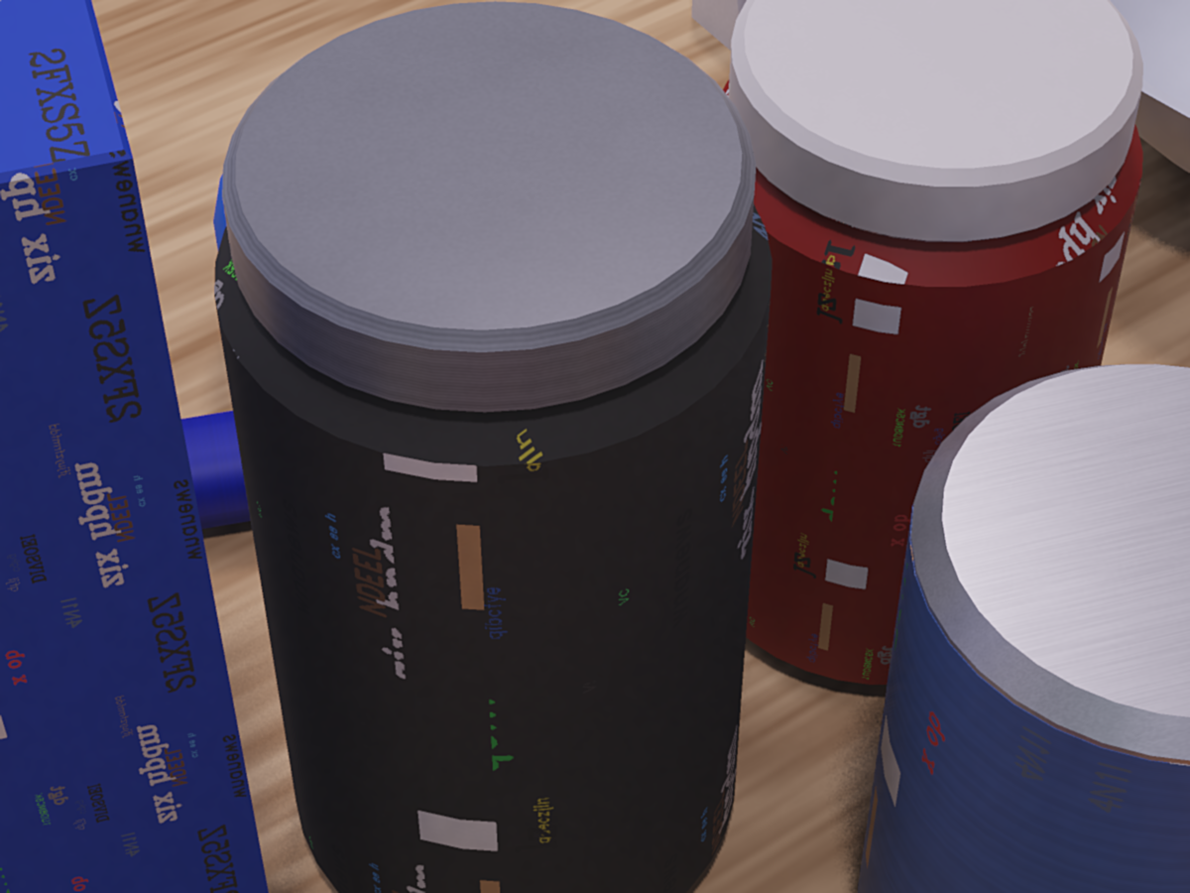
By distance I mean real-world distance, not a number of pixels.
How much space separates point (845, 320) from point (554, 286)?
0.086 meters

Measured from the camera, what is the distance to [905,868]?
37.1cm

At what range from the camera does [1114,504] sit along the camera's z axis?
339 mm

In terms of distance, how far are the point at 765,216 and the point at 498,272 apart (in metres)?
0.082

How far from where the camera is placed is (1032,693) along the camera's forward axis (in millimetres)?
320

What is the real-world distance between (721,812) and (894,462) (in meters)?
0.069

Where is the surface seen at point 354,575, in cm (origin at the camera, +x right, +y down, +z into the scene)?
(-3.4, 1.8, 34.1)

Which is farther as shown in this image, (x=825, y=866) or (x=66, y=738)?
(x=825, y=866)

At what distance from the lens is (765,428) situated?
1.352ft

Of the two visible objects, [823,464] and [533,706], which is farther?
[823,464]

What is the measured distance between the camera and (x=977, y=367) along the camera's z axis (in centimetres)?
38.7

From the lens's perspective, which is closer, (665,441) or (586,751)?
(665,441)

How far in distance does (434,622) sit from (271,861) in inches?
4.16

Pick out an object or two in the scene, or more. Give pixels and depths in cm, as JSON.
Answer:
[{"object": "jar", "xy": [914, 267], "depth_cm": 37.3}]

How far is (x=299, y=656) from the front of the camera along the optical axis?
1.214 feet

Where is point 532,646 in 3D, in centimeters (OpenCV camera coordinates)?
(-0.9, 2.9, 34.5)

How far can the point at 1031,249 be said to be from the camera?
1.231ft

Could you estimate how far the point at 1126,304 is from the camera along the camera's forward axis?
0.527 metres
